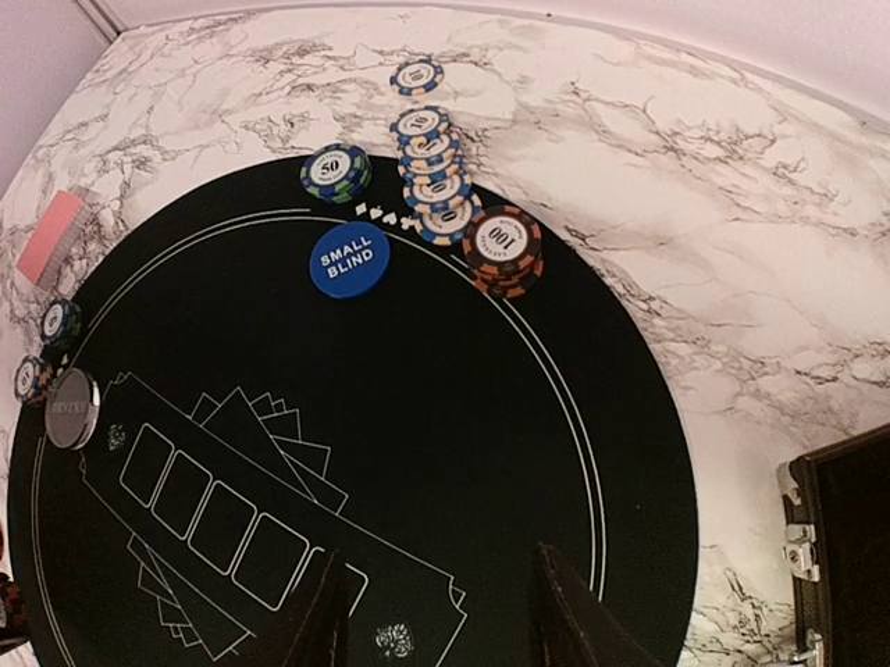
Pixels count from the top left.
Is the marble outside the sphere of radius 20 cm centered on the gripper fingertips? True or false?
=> True
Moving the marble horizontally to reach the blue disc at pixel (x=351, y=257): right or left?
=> Left
